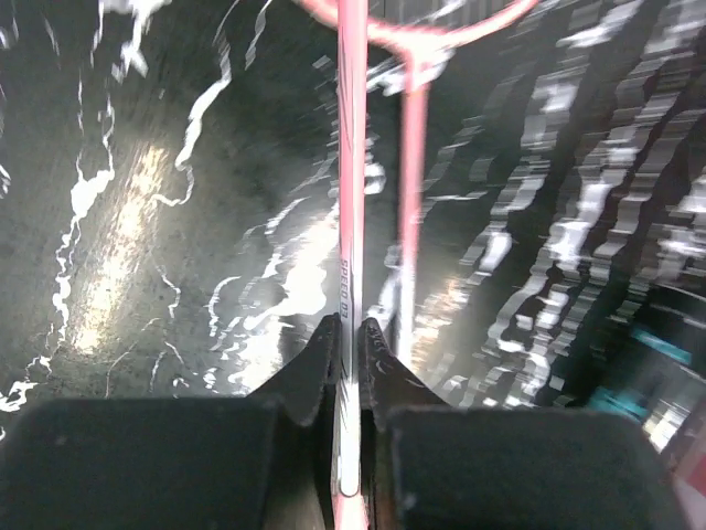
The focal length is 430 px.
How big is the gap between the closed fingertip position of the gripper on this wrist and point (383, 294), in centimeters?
12.7

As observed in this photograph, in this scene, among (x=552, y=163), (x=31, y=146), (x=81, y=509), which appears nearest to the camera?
(x=81, y=509)

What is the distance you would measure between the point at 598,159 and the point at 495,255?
94 mm

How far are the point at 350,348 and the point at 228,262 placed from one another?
0.494ft

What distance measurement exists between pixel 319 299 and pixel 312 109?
0.110 metres

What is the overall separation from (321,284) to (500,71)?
0.164 meters

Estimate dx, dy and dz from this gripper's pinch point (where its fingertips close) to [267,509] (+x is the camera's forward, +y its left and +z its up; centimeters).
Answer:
(-11.4, 0.5, -0.1)

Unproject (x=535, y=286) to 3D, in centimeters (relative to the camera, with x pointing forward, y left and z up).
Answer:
(30.4, -12.8, -1.2)

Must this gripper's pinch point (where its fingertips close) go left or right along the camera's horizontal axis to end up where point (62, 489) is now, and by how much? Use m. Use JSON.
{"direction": "left", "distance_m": 0.018}

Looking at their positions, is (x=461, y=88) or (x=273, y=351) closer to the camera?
(x=461, y=88)

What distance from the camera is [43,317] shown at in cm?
22.8

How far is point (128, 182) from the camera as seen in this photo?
219 mm

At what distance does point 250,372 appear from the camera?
26.9cm

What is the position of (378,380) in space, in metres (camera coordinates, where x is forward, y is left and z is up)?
(0.089, -0.005, -0.023)

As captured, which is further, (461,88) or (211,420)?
(461,88)

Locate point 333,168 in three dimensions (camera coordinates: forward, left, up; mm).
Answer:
(243, 12, 57)

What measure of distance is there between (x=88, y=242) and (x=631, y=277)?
0.364m

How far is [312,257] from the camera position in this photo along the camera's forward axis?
0.256 metres

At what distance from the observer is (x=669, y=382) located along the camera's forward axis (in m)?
0.293

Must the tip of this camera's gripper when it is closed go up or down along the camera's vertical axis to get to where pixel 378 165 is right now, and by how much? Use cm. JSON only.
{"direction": "up", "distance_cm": 7.9}

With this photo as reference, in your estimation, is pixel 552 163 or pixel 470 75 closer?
pixel 470 75

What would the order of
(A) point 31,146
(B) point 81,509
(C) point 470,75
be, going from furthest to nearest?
1. (C) point 470,75
2. (A) point 31,146
3. (B) point 81,509

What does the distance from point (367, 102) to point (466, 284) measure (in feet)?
0.436

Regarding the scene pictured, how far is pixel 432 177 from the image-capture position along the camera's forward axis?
259 millimetres

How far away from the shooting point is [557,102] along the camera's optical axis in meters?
0.265

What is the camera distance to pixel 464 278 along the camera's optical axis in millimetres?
287

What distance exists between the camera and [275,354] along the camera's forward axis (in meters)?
0.269
